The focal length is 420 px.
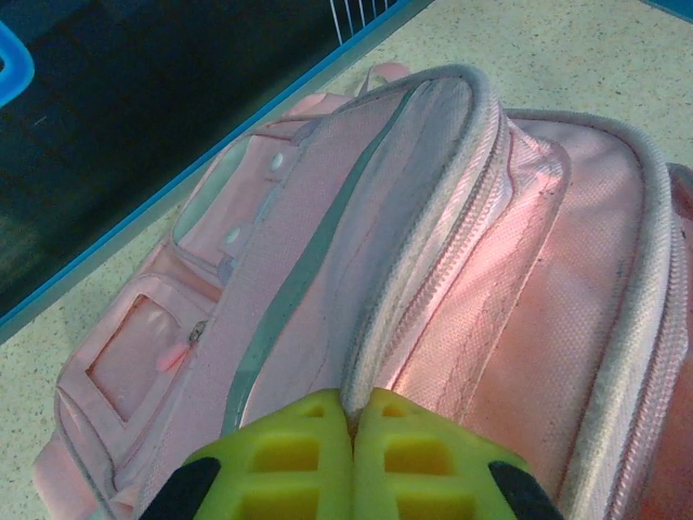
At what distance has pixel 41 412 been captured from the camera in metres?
0.361

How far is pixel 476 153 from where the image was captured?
0.092 m

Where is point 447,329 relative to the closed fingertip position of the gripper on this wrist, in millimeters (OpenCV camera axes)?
(23, -17, 8)

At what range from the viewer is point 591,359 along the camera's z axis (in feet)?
0.316

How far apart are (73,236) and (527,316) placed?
1.520 feet

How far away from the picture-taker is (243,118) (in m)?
0.471

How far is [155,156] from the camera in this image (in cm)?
43.9

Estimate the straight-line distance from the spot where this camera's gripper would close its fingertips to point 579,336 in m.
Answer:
0.057

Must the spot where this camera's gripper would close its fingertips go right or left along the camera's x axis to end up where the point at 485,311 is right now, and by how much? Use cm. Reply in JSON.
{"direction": "right", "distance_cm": 3.4}

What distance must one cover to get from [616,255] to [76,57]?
0.396m

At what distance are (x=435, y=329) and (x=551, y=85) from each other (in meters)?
0.404

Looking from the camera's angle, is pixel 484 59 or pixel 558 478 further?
pixel 484 59

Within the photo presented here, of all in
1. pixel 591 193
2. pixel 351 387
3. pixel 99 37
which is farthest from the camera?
pixel 99 37

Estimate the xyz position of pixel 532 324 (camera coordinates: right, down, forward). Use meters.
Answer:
(0.048, 0.017, 0.108)

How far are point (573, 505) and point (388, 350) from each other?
50mm

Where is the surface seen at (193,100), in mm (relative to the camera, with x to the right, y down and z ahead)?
(-155, -161, 425)

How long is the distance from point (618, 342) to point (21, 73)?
410mm

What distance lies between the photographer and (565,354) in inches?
3.95

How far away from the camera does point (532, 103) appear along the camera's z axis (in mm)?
404

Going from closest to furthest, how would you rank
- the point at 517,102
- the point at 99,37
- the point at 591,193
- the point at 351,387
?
the point at 351,387, the point at 591,193, the point at 99,37, the point at 517,102

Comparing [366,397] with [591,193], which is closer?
[366,397]

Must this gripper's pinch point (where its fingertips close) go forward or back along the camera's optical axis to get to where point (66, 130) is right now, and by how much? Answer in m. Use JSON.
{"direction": "forward", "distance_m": 0.269}

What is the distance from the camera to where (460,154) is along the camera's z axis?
0.300ft

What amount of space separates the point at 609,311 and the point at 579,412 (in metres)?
0.025

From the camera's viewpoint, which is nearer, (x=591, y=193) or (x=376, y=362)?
(x=376, y=362)

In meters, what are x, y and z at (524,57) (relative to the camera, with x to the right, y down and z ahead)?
(0.182, -0.206, 0.427)

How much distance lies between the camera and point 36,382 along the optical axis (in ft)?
1.227
